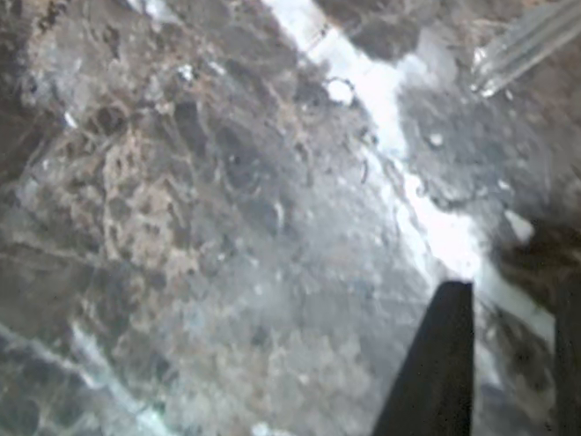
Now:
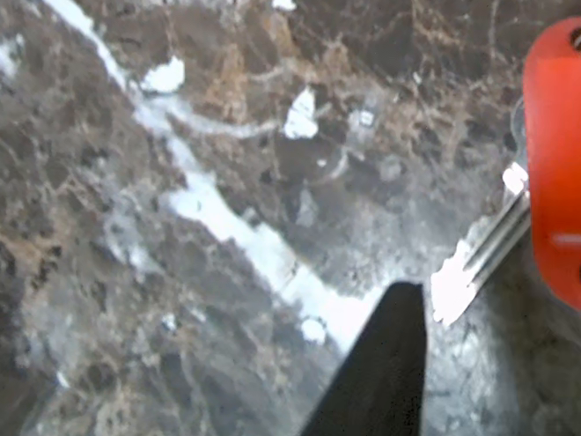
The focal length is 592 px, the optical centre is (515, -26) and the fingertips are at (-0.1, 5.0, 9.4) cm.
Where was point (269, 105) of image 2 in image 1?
out of view
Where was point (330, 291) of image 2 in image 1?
[361, 55]
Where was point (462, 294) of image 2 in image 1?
[507, 70]
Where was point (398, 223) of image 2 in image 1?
out of view
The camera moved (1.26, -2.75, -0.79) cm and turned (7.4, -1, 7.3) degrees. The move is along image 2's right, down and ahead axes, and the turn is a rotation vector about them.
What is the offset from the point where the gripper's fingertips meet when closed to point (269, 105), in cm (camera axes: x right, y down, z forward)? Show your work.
In image 1: out of view, so can't triangulate
Depth by eye ≈ 13.2 cm
Right of the camera ≈ -5.5 cm
Down from the camera ≈ 2.7 cm
From the fingertips = (right, down, depth) - fingertips = (-5.5, 2.7, 13.2) - (-0.1, 5.0, 9.4) = (-5.4, -2.3, 3.8) cm
If I closed now, would that point be between the fingertips? no
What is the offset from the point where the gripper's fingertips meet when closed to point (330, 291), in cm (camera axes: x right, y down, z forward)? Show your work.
In image 1: (361, 55)
Lens distortion: small, but non-square pixels can throw off triangulation
Depth by eye ≈ 12.1 cm
Right of the camera ≈ -3.8 cm
Down from the camera ≈ 6.1 cm
From the fingertips = (right, down, depth) - fingertips = (-3.8, 6.1, 12.1) - (-0.1, 5.0, 9.4) = (-3.7, 1.1, 2.7) cm
If I closed now, would that point be between the fingertips? no
